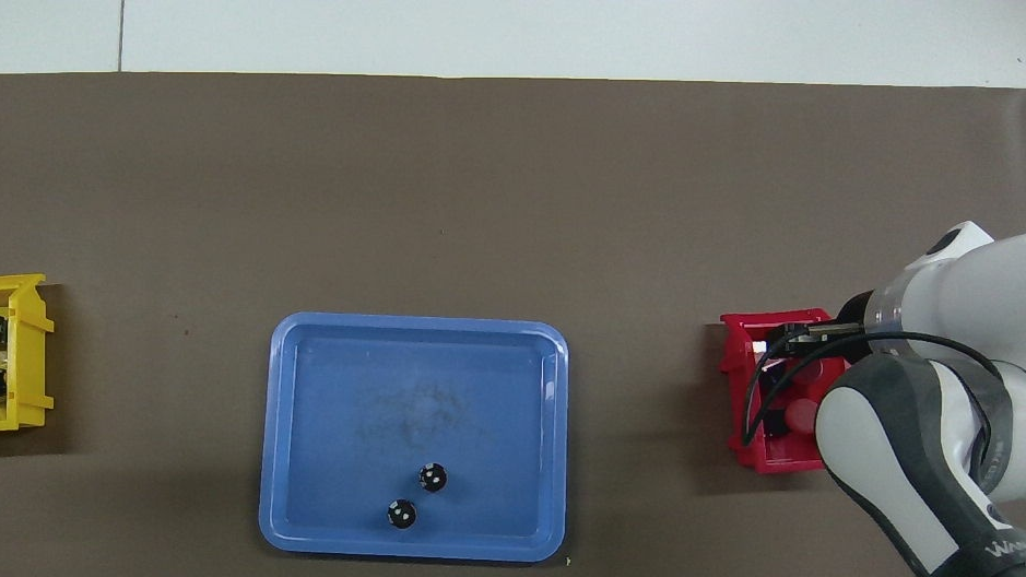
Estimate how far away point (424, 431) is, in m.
0.849
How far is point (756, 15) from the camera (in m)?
0.914
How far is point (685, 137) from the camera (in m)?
0.891
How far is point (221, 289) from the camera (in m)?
0.878
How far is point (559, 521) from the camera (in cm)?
81.5
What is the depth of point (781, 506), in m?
0.843
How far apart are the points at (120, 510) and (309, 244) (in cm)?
37.2
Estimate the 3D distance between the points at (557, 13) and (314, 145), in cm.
34.0
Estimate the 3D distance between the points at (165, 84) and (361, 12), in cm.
25.2
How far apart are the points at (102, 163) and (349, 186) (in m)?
0.293
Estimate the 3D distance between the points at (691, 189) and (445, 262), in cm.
30.4
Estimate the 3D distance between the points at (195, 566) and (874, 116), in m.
0.955
